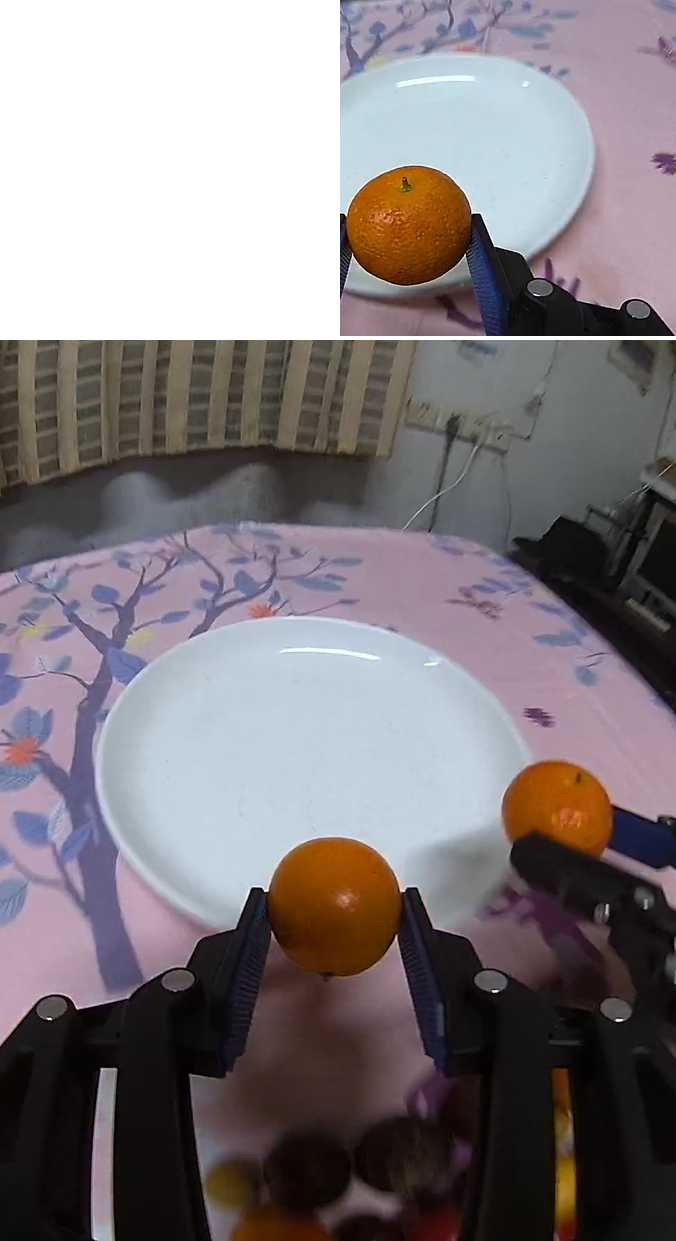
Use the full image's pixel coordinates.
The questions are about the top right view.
Operator: What is the Euclidean distance between the plate located at 463,121 and the stemmed mandarin located at 409,224?
Options: 0.103 m | 0.205 m
Robot: 0.205 m
Operator: What is the Euclidean distance between point 520,169 and point 596,168?
Options: 0.060 m | 0.027 m | 0.040 m | 0.089 m
Robot: 0.060 m
Operator: What is the Euclidean distance between point 516,103 and point 342,254?
Options: 0.229 m | 0.388 m
Robot: 0.229 m
Operator: What is the Euclidean distance between point 345,100 and point 377,118?
Options: 0.040 m | 0.101 m | 0.025 m | 0.064 m
Robot: 0.040 m
Operator: Point 520,169 — depth?
Options: 0.256 m | 0.400 m
Robot: 0.256 m
Operator: How far does the plate located at 463,121 lie from the point of view of this shot?
Options: 0.297 m | 0.085 m | 0.159 m | 0.046 m
Robot: 0.297 m
Operator: I'd like to know which is nearer the camera: point 345,100 or the stemmed mandarin located at 409,224.
Options: point 345,100 | the stemmed mandarin located at 409,224
Robot: the stemmed mandarin located at 409,224
Operator: I want to know how far point 391,305 is from the camera.
Options: 0.182 m | 0.372 m
Robot: 0.182 m
